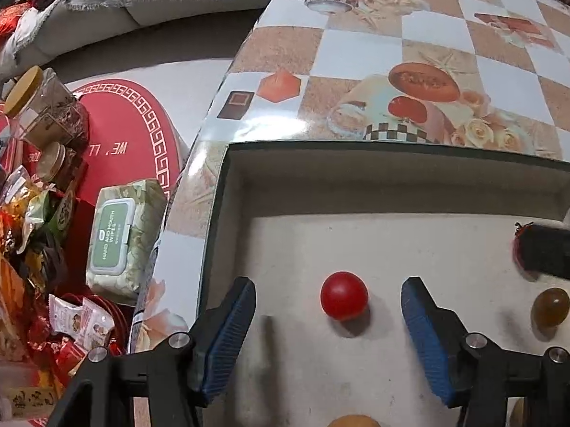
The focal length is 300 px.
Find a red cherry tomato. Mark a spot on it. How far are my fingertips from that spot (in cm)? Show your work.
Where the fingertips would meet: pixel (327, 283), depth ≈ 13.1 cm
Red cherry tomato: pixel (342, 294), depth ≈ 12.0 cm
Ahead = object depth - fingertip depth = 12.0 - 13.1 = -1.1 cm
Right of the fingertips ≈ 0.6 cm
Down from the fingertips ≈ 0.2 cm
Total distance = √(ahead² + right² + down²) = √((-1.1)² + 0.6² + 0.2²) = 1.3 cm
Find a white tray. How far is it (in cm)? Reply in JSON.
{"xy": [300, 212], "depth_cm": 15.4}
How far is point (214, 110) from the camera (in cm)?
18.6
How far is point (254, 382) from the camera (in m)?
0.121
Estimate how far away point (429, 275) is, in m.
0.140
